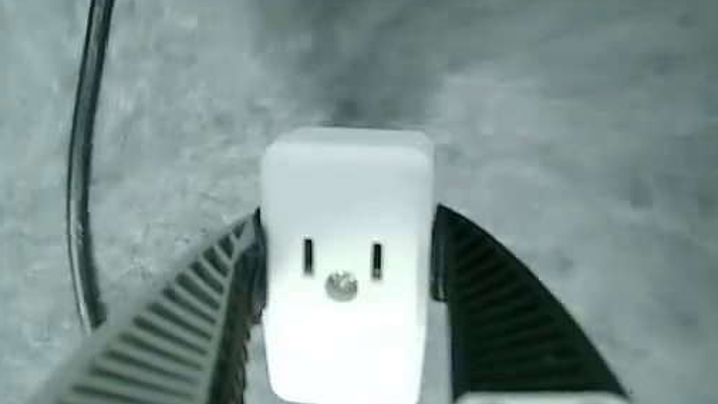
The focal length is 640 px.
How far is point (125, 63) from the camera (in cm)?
16.9
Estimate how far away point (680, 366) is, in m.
0.190
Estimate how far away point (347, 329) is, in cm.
12.0
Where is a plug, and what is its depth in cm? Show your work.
Position in the image: (349, 202)
Edge pixels: (268, 284), (428, 284)
Apparent size = 428 - 268 = 160 px
Physical size ≈ 3.0 cm
Depth = focal length * physical size / apparent size = 640 * 3.0 / 160 = 12.0 cm
